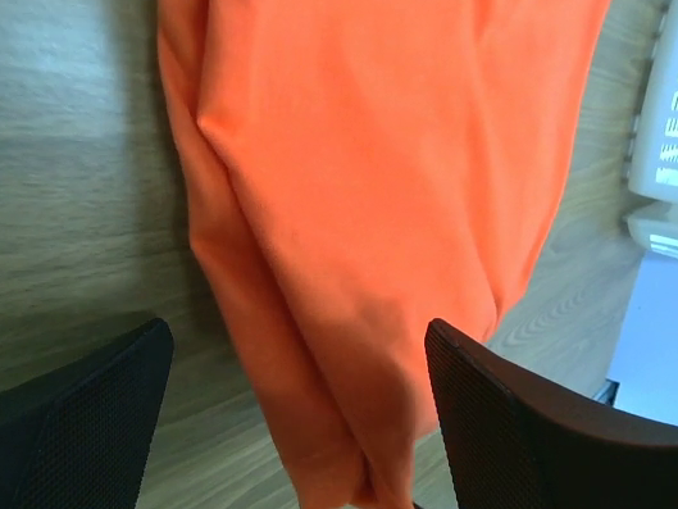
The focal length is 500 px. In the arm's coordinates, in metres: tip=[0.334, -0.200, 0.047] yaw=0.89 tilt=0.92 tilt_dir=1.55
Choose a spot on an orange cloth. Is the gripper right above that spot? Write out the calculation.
Orange cloth: at (373, 107)
Where the gripper would land: (294, 329)
Offset right in the image ≈ 0.040 m
Offset up in the image ≈ 0.062 m
Image right, in the arm's axes = (cos(yaw), sin(yaw)) = (cos(0.89), sin(0.89)) = (0.629, 0.777)
Image up, in the arm's axes = (-sin(yaw), cos(yaw)) = (-0.777, 0.629)
Move = offset right × image right + offset up × image up = 0.040 × (0.629, 0.777) + 0.062 × (-0.777, 0.629) = (-0.023, 0.070) m
Target = tip + move = (0.334, -0.200) + (-0.023, 0.070) = (0.311, -0.130) m
Length of the move = √((-0.023)² + 0.070²) = 0.074 m
Lined up (within 0.02 m)? 0.074 ≥ 0.02, so no
